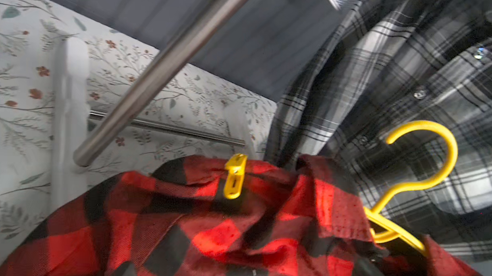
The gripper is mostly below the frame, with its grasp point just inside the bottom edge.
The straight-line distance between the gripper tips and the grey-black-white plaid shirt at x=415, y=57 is 16.4 in.
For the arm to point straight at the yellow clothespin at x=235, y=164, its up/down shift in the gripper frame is 1.8 in down.
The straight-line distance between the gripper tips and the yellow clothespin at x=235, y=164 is 5.2 in.
